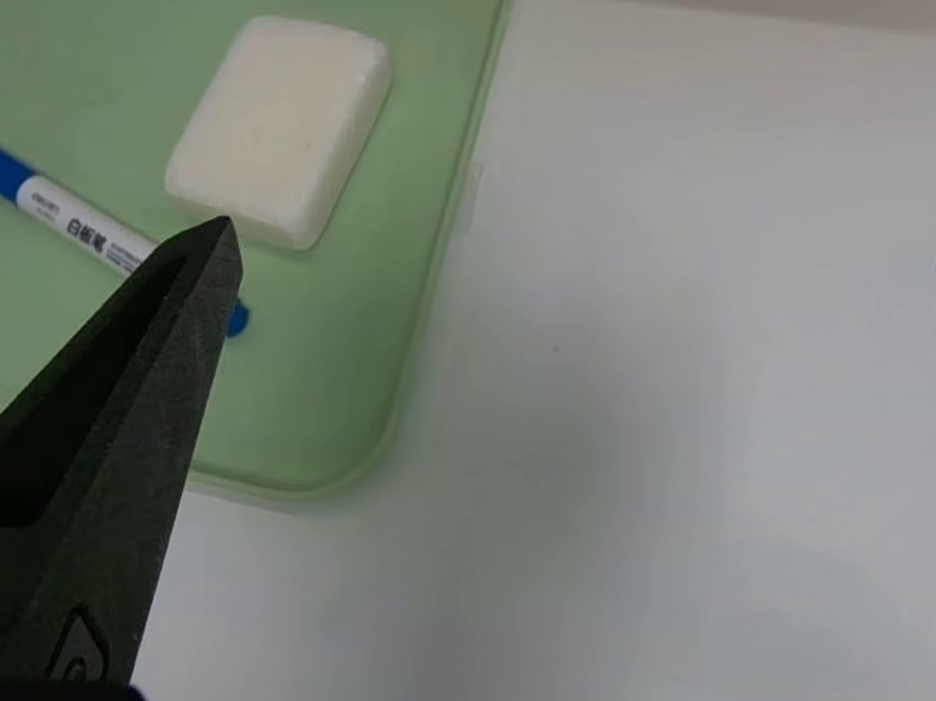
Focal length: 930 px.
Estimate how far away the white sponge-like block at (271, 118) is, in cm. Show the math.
Actual span ≈ 6.1 cm
Edge pixels: (208, 89), (356, 159)
Span in the image = sqrt((356 - 208)^2 + (159 - 89)^2) = 164 px
Depth = focal length * actual span / span in the image = 930 * 6.1 / 164 = 34.6 cm
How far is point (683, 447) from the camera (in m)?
0.307
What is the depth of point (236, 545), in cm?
31.0
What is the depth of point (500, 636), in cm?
29.0
